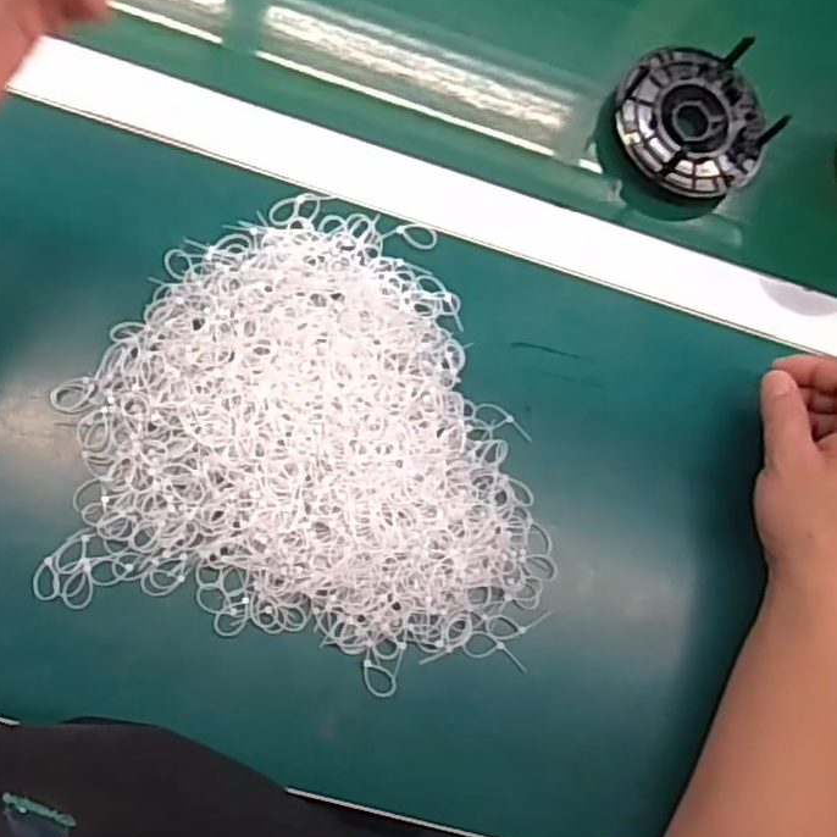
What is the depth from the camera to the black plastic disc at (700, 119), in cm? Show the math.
Edges: (612, 118), (791, 118)
Actual size parallel to the image plane ≈ 11.7 cm
Size in the image = 791 - 612 = 179 px
Focal length ≈ 740 px
Depth = focal length × actual size / size in the image = 740 × 11.7 / 179 = 48.4 cm
